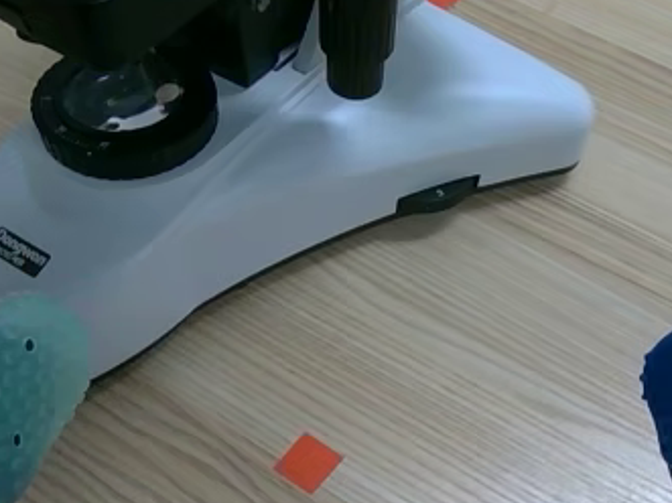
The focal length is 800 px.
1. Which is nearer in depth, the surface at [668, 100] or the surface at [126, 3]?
surface at [126, 3]
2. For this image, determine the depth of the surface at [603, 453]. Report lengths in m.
0.311
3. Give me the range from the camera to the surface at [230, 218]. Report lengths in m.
0.311
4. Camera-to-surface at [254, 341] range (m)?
0.342
